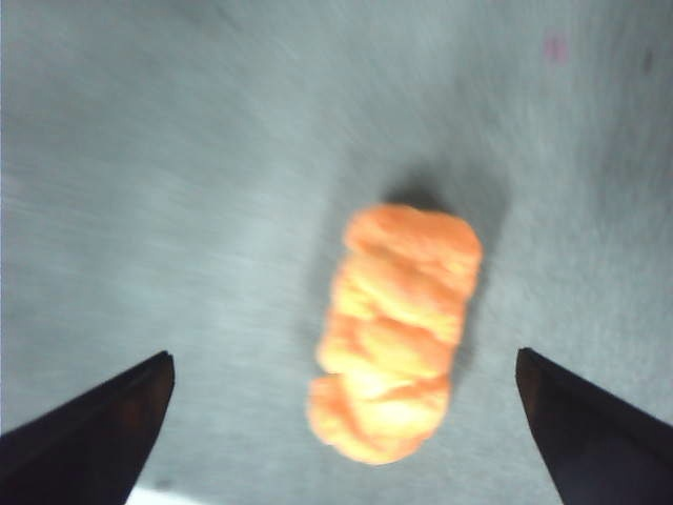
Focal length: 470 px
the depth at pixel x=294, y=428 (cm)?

about 24.1 cm

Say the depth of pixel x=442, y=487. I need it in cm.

about 22.5 cm

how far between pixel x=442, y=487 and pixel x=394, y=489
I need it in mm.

about 23 mm

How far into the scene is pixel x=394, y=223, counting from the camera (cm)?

about 19.3 cm

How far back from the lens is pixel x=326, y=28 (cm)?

about 23.1 cm

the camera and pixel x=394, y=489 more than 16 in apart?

no

